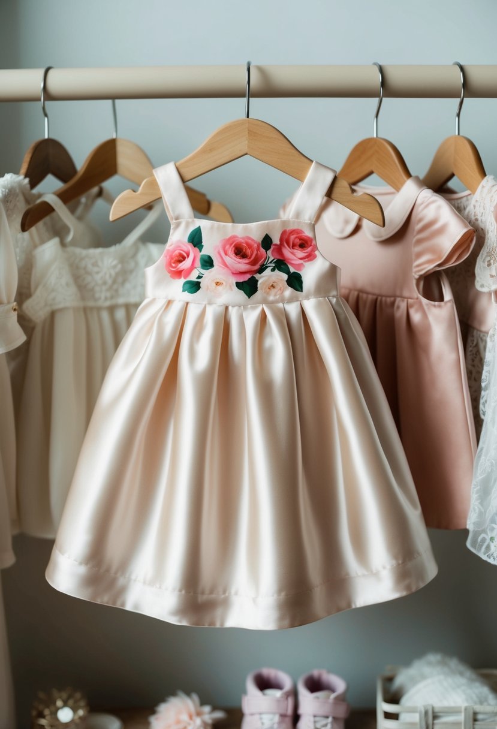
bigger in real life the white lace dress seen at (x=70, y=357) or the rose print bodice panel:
The white lace dress
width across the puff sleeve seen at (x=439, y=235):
3 inches
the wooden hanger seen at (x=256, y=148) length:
11 inches
